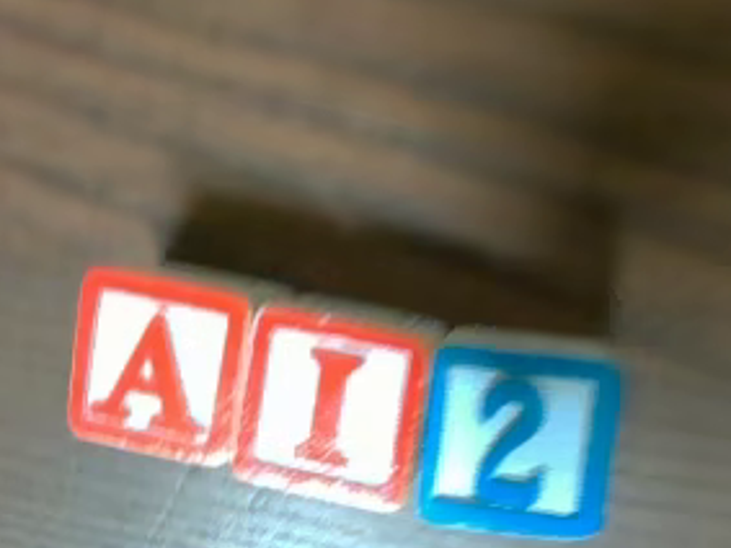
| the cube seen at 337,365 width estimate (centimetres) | 3 |
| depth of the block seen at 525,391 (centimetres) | 13 |
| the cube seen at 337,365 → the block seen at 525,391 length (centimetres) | 3 |
